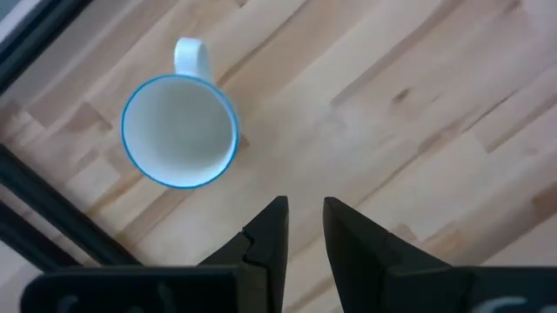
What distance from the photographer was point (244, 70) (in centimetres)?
30.2

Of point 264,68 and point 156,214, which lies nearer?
point 264,68

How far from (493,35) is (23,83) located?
1.659 feet

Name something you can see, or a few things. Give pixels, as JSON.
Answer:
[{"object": "white mug", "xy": [181, 130]}]

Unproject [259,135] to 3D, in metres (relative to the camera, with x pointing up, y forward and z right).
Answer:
(0.027, 0.320, -0.024)

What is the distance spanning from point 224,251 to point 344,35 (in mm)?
290

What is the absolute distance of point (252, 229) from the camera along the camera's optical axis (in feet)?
0.24

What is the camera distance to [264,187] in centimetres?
33.5

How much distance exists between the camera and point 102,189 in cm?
32.6

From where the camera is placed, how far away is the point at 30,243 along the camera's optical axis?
1.055 ft

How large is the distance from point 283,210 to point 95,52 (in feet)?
1.00

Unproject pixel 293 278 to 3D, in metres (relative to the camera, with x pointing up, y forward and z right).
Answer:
(-0.156, 0.368, 0.017)

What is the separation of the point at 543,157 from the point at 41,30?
1.879ft

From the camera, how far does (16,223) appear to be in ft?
1.04

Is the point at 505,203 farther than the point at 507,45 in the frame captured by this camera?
Yes

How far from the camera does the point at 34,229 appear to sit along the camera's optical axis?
32.6 cm

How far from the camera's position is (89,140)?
1.023 ft
